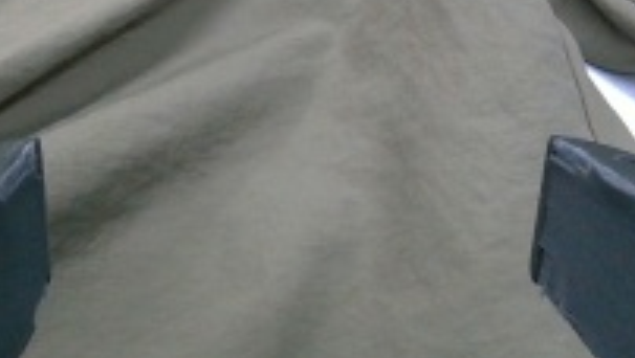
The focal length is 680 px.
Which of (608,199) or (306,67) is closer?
(608,199)

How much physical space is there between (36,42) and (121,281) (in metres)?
0.081

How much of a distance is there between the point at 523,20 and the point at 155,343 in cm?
14.2

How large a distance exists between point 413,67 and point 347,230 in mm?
57

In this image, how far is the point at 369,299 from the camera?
0.188m

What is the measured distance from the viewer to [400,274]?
7.61 inches

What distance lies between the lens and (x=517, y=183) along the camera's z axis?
191 millimetres

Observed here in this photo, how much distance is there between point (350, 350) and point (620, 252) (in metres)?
0.102

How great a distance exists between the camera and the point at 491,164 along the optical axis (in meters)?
0.195

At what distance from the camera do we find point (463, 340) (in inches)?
7.25

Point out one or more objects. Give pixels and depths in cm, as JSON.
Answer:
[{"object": "fabric", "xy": [234, 142], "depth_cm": 20.6}]

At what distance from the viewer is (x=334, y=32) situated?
23.9cm

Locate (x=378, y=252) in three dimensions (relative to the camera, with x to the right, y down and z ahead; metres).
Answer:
(0.016, 0.020, 0.196)

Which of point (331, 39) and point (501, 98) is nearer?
point (501, 98)

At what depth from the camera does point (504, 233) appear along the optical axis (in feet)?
0.613

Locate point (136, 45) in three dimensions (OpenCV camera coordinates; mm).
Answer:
(-59, -43, 214)

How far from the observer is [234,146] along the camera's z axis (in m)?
0.206
